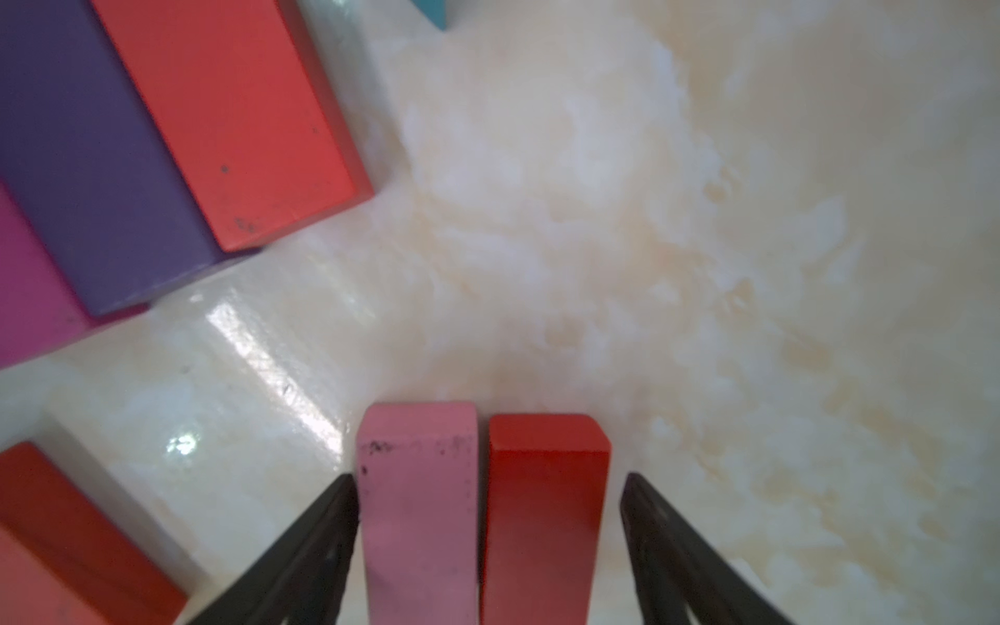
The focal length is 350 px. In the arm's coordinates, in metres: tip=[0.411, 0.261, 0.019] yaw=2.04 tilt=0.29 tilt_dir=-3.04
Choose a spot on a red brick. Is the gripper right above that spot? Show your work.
Red brick: at (547, 515)
Spot straight below the gripper: (490, 499)
Gap right in the image ≈ 0.013 m
Gap up in the image ≈ 0.003 m
Image right, in the arm's axes = (cos(yaw), sin(yaw)) = (cos(2.04), sin(2.04)) = (-0.452, 0.892)
Image up, in the arm's axes = (-sin(yaw), cos(yaw)) = (-0.892, -0.452)
Move = gap right · image right + gap up · image up = 0.013 · (-0.452, 0.892) + 0.003 · (-0.892, -0.452) = (-0.009, 0.010) m
Target = tip + move = (0.411, 0.261) + (-0.009, 0.010) = (0.402, 0.271) m
Length of the move = √((-0.009)² + 0.010²) = 0.013 m
Lined up (within 0.02 m)? 0.013 < 0.02, so yes
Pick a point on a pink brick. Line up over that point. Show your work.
Pink brick: at (419, 515)
Spot straight below the gripper: (490, 499)
Gap right in the image ≈ -0.018 m
Gap up in the image ≈ 0.005 m, ignoring height (the point only appears below the landing spot because of the viewpoint)
Image right, in the arm's axes = (cos(yaw), sin(yaw)) = (cos(2.04), sin(2.04)) = (-0.452, 0.892)
Image up, in the arm's axes = (-sin(yaw), cos(yaw)) = (-0.892, -0.452)
Move = gap right · image right + gap up · image up = -0.018 · (-0.452, 0.892) + 0.005 · (-0.892, -0.452) = (0.004, -0.018) m
Target = tip + move = (0.411, 0.261) + (0.004, -0.018) = (0.415, 0.243) m
Length of the move = √(0.004² + (-0.018)²) = 0.018 m
Lined up to begin with (within 0.02 m)? 0.018 < 0.02, so yes
